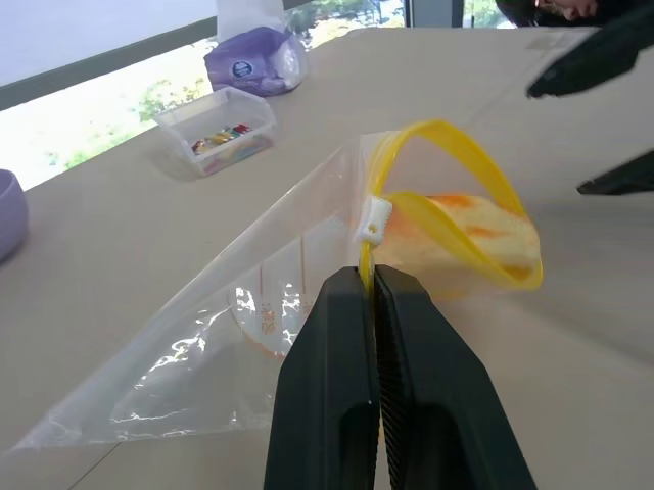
Distance from camera to pixel (470, 120): does it exceed 17 centimeters? (yes/no)
Yes
Along the viewing direction, how far away is pixel (236, 135) in cm? No need to be exact. Reply in plain English.
In camera coordinates, pixel (236, 135) has a depth of 43 centimeters.
Say the depth of pixel (248, 95). (Unit: cm) No need to be exact. Reply in plain English.
The camera is separated from pixel (248, 95) by 42 centimeters.
Who's closer to the camera, pixel (364, 258) or pixel (478, 395)? Reply in plain English.
Between pixel (364, 258) and pixel (478, 395), the one closer to the camera is pixel (478, 395).
